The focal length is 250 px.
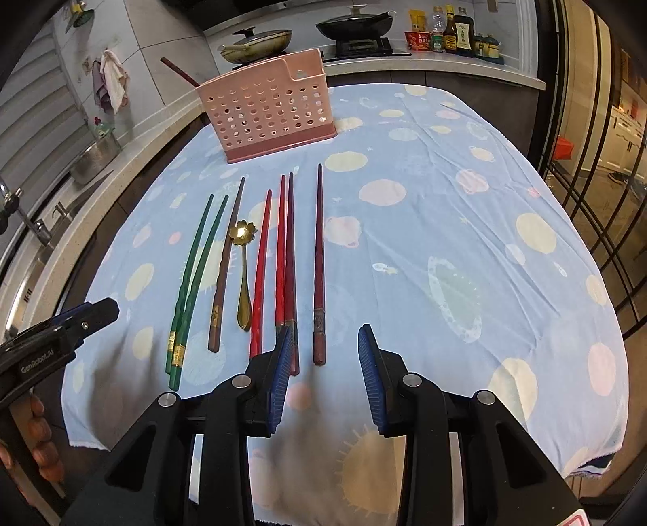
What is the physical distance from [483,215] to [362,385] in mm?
191

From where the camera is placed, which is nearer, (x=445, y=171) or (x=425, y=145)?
(x=445, y=171)

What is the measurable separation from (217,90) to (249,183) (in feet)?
0.506

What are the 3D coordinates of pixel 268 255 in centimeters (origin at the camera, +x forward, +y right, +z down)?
(22.3, -5.1, -1.4)

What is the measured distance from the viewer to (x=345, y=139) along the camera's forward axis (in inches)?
13.05

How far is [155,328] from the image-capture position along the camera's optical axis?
199mm

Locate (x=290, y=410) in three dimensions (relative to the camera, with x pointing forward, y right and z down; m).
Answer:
(0.142, -0.022, 0.088)

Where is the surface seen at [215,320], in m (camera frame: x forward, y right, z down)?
(0.186, -0.088, 0.039)

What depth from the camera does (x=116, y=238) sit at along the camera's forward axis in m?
0.330

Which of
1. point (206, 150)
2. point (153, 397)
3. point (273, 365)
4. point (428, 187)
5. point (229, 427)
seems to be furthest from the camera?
point (206, 150)

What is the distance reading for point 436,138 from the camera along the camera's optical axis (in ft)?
0.987

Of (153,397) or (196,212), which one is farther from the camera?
(196,212)

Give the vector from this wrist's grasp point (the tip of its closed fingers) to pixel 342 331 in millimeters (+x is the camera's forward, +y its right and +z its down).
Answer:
(39, 11, 4)

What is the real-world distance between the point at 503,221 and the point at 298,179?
0.234 metres

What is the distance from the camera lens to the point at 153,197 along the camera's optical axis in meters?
0.370

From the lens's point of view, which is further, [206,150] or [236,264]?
[206,150]

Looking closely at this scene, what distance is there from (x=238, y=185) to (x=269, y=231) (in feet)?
0.389

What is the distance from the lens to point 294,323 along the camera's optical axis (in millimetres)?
177

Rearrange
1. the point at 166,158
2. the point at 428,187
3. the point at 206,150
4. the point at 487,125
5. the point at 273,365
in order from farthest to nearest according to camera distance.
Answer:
1. the point at 166,158
2. the point at 206,150
3. the point at 487,125
4. the point at 428,187
5. the point at 273,365

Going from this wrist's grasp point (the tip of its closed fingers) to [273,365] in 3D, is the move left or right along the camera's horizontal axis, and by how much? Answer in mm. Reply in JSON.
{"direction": "left", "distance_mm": 21}

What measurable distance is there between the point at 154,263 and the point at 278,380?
259 mm

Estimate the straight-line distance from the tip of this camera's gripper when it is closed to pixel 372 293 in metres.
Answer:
0.065

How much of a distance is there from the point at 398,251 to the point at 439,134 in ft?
0.807

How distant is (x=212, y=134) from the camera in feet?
1.628

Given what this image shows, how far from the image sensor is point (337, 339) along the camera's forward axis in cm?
16.6

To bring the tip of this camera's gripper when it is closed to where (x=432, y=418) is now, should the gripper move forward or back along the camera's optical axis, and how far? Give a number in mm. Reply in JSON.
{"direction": "back", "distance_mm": 70}

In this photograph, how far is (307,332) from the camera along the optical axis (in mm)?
173
